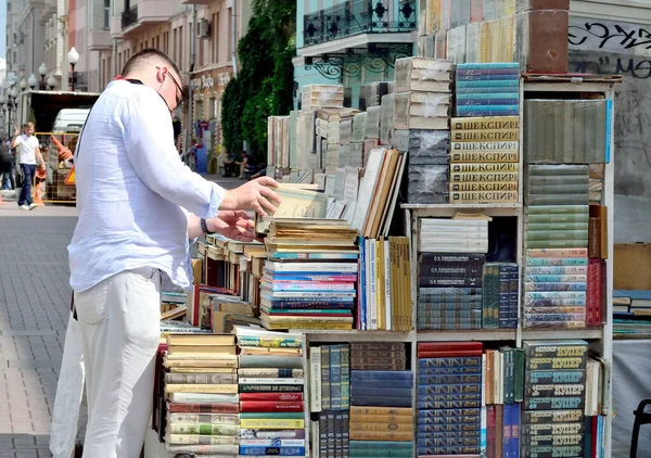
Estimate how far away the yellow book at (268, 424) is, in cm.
863.5
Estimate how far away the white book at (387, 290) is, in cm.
900.0
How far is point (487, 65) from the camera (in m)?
9.068
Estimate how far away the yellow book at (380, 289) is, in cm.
899.4
